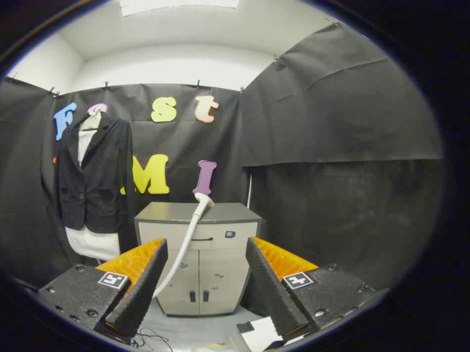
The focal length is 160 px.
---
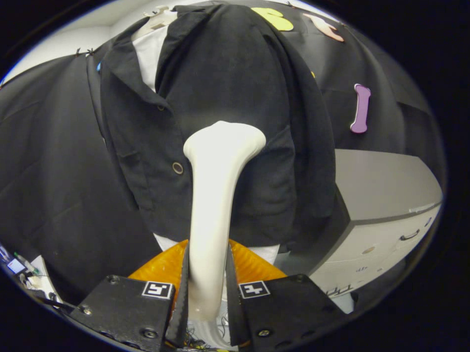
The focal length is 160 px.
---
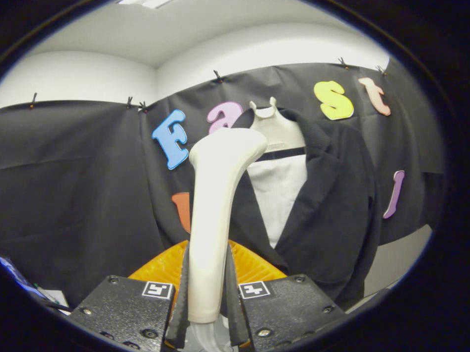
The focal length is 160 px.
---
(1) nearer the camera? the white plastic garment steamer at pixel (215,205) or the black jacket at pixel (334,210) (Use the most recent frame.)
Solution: the white plastic garment steamer
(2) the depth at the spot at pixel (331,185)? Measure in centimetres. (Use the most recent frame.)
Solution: 24.7 cm
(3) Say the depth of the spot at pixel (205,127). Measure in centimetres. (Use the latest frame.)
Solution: 80.0 cm
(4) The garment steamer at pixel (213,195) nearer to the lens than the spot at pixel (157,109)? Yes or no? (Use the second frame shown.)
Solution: yes
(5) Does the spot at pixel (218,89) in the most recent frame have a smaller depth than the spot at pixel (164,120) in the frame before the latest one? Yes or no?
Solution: no
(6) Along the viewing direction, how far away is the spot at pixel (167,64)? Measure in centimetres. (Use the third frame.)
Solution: 135.7 cm
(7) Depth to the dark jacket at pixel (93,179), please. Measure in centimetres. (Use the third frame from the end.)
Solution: 49.7 cm
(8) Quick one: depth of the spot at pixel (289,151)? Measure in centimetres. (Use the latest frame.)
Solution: 30.1 cm
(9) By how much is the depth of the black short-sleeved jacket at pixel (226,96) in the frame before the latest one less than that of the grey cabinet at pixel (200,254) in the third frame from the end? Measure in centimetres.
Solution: 37.8 cm
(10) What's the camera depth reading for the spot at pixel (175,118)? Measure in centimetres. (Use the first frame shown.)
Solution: 104.8 cm
